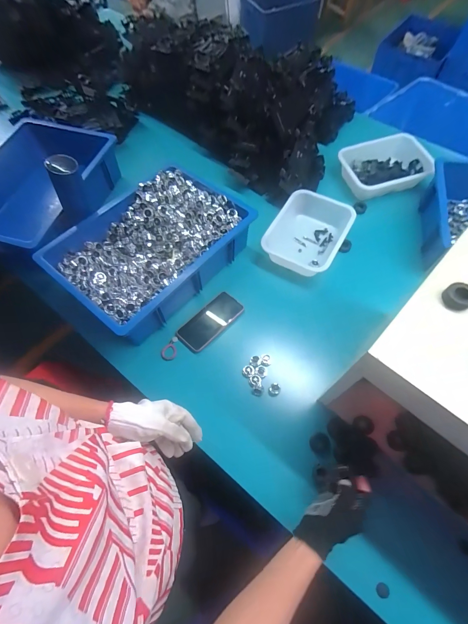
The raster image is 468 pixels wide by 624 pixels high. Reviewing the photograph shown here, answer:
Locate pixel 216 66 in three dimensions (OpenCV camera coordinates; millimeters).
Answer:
(-56, -758, 974)

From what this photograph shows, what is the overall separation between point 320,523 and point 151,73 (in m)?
1.47

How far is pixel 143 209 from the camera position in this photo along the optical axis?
775mm

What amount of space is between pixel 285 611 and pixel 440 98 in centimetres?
226.1

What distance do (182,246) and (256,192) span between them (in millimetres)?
353

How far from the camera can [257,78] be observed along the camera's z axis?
3.090 feet

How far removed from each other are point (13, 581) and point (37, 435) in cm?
10.6

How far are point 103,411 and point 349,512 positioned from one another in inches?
16.06

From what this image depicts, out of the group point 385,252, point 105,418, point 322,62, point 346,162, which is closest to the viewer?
point 105,418

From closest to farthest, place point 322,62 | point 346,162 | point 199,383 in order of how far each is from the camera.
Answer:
point 199,383 → point 346,162 → point 322,62

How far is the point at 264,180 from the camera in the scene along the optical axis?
0.94 m

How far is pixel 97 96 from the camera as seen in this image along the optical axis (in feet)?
3.62

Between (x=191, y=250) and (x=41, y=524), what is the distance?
2.029 ft

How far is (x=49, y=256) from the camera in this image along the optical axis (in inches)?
27.51

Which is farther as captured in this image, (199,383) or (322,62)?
(322,62)

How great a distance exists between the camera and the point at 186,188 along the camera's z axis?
80.0 cm

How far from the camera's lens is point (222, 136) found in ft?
3.34

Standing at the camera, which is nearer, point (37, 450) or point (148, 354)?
point (37, 450)

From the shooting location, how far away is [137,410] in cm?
43.0

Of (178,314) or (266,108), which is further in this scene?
(266,108)

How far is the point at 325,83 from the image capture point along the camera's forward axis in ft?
3.67

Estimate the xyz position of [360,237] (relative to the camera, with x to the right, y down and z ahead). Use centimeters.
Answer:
(36.8, -20.5, 84.1)

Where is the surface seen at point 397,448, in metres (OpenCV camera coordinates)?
(0.326, 0.278, 0.528)
